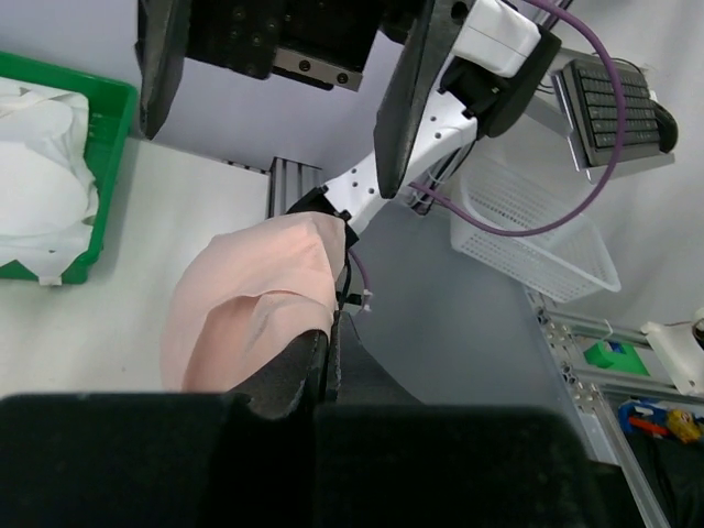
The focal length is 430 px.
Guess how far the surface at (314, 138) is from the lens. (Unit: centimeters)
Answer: 78.2cm
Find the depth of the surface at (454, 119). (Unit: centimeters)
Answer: 48.9cm
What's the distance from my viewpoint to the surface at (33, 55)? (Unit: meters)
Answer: 0.634m
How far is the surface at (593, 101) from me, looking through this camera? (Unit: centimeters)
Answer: 58.1cm
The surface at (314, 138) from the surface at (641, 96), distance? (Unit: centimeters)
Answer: 56.7cm
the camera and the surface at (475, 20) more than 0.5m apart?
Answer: No
